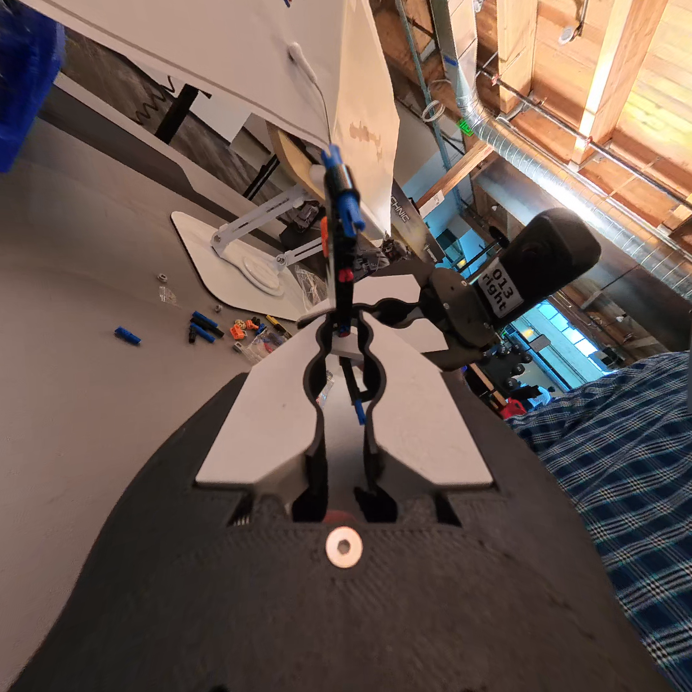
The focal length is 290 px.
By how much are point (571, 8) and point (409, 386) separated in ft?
15.383

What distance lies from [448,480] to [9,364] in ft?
0.700

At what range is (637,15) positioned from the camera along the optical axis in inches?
83.99

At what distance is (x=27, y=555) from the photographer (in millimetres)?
114

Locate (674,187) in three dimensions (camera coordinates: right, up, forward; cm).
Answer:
(352.6, 170.2, 311.2)

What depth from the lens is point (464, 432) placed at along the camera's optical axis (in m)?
0.074

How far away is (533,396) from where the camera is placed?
2.688m

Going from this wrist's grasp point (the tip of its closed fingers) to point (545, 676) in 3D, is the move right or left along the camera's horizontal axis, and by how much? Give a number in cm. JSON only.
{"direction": "right", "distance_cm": 2.5}

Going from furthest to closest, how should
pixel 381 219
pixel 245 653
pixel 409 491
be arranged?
pixel 381 219, pixel 409 491, pixel 245 653

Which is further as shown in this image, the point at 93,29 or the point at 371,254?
the point at 371,254

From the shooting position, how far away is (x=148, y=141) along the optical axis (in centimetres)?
46.6

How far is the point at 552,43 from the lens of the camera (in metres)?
3.167

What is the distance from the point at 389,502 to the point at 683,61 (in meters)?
4.213

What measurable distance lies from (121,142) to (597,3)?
14.135 ft

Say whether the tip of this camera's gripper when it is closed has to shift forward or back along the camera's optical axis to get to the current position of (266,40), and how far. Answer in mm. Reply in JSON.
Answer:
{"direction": "forward", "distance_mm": 59}

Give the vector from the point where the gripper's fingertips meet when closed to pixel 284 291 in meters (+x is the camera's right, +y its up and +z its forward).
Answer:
(-0.097, 0.070, 0.305)

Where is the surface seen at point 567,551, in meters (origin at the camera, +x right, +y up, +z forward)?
(0.040, -0.037, 0.052)

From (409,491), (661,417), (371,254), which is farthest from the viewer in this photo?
(371,254)

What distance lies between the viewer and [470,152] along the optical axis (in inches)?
171.26

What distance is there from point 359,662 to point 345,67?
0.414 m

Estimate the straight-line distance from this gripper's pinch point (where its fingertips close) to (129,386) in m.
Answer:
0.150

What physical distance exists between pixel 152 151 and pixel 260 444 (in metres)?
0.576

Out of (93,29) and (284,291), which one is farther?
(284,291)

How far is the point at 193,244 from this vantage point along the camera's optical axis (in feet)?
1.163

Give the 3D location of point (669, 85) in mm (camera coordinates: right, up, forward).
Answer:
(2841, 2288, 2547)

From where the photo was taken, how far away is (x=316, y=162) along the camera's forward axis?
11.17 inches

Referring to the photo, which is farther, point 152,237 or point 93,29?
point 152,237
